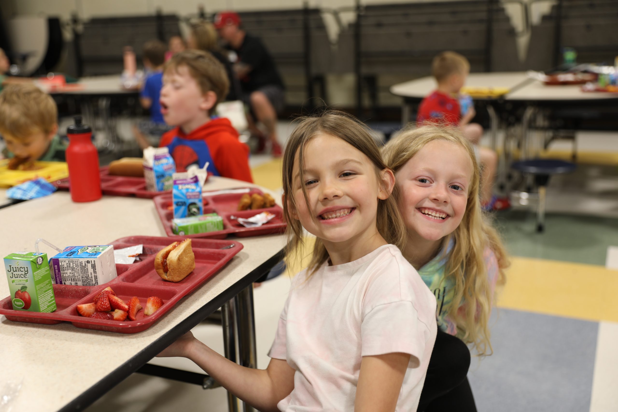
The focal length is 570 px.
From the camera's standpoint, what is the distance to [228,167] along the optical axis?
2.32 metres

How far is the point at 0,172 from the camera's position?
2.13m

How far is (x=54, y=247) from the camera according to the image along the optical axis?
1222 millimetres

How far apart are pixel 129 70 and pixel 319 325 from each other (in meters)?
5.08

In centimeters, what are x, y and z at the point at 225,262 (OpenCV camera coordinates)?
(-18, 12, 125)

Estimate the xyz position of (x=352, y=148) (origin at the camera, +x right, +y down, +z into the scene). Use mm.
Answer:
(86, -114, 1124)

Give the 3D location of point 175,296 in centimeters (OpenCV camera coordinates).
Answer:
(-25, 17, 108)

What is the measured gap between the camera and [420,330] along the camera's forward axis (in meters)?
1.00

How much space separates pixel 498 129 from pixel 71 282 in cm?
643

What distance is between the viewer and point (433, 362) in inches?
51.4

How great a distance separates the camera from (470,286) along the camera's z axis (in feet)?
4.54

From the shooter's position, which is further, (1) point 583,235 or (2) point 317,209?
(1) point 583,235

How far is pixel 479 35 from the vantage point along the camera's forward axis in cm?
670

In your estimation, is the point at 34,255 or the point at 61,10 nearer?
the point at 34,255

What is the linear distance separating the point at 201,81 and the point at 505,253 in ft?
4.53

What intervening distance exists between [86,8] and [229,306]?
910 cm

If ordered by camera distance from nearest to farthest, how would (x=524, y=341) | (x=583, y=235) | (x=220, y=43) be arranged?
(x=524, y=341), (x=583, y=235), (x=220, y=43)

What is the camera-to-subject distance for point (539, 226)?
3.64 m

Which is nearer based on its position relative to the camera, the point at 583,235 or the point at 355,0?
the point at 583,235

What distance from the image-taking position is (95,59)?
28.6 feet

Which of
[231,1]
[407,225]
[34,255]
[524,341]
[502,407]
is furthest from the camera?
[231,1]

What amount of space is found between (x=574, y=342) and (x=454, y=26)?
5.26 meters

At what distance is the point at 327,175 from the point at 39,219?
0.97m
